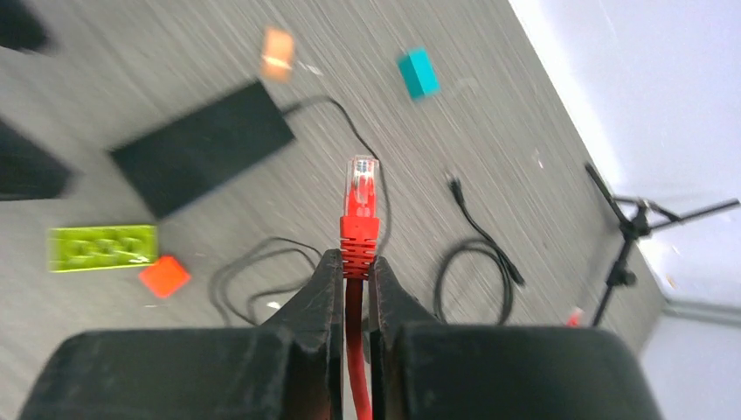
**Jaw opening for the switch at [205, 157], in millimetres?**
About 63 mm

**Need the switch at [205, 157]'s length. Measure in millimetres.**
About 136 mm

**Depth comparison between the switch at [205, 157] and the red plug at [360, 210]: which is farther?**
The switch

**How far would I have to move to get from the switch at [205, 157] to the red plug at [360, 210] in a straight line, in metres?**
About 0.233 m

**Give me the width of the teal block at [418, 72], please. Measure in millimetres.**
About 34 mm

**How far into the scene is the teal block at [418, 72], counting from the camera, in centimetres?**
About 42.3 cm

